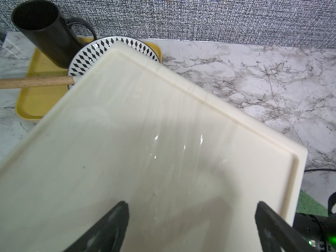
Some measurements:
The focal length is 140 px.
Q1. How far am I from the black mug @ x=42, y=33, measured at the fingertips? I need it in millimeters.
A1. It's 388 millimeters.

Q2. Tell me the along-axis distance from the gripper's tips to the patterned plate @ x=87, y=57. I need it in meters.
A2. About 0.303 meters, forward only.

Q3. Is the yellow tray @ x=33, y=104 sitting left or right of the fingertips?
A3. Left, judging by the image.

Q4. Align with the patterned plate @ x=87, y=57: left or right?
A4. Left, I think.

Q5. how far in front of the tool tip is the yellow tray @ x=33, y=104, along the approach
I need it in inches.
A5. 9.3 inches along the approach axis.

